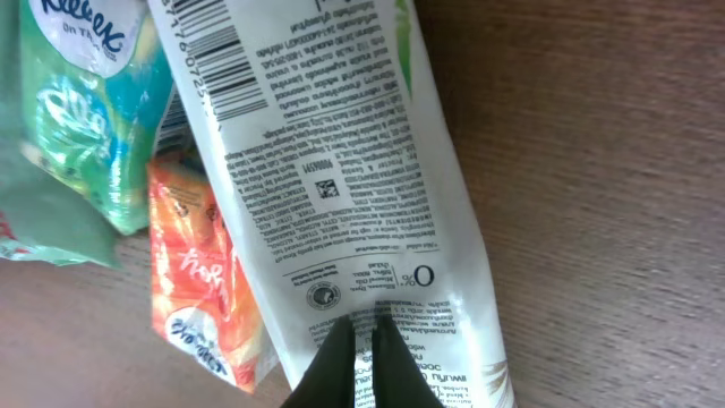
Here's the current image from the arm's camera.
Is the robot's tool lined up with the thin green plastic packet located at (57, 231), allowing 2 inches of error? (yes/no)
No.
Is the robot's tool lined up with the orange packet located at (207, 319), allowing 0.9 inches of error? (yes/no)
No.
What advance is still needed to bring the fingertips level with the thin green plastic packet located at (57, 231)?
5.2 centimetres.
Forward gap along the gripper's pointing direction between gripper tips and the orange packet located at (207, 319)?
1.8 centimetres.
